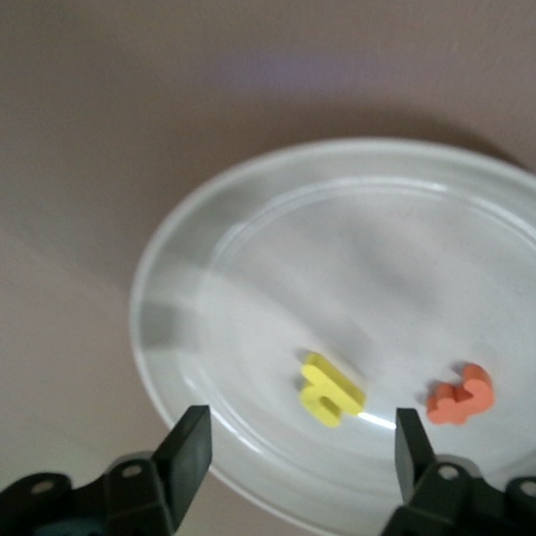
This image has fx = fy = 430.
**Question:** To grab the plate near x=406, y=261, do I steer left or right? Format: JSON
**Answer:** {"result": "right"}

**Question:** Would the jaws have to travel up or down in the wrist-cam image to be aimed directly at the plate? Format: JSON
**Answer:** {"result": "up"}

